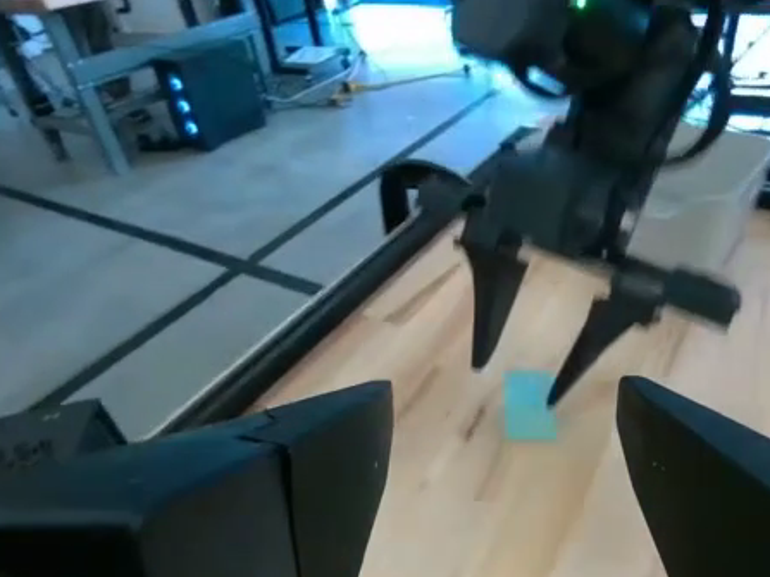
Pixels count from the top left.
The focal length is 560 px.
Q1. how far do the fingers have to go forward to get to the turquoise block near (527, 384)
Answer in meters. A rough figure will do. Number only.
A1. 0.24

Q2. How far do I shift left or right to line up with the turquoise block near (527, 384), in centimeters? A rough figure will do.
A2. 4 right

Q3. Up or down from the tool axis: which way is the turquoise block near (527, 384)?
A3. down

